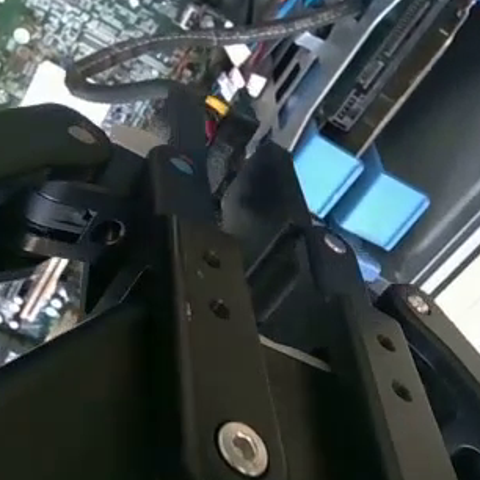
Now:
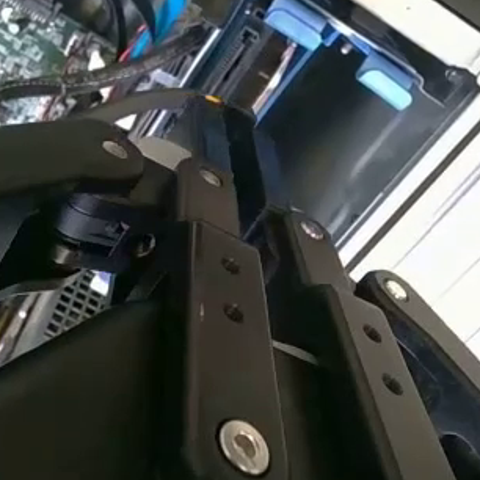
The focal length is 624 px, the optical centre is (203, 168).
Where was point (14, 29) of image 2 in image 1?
[133, 3]
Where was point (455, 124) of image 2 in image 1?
out of view
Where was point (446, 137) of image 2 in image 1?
out of view
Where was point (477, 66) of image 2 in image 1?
out of view
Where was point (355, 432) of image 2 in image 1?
on the gripper
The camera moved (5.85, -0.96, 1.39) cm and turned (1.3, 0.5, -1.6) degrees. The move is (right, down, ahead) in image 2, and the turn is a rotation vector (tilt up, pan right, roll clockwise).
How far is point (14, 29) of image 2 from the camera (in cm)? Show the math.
In image 1: (133, 3)
Lens distortion: small
With the camera's turn undone = (133, 3) rotated by (-1.3, -0.5, 1.6) degrees = (132, 16)
Parallax in x = 132 - 14 = 118 px
Pixels from centre = 132 - 203 = -71 px
Depth = (focal length · move right - pixels from centre · move ahead) / parallax = (624 · 5.85 - (-71) · 1.39) / 118 = (3650.4 - (-98.69)) / 118 = 3749.09 / 118 = 31.8 cm
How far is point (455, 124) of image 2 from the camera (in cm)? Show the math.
In image 1: out of view, so can't triangulate
Depth by eye ≈ 17.0 cm
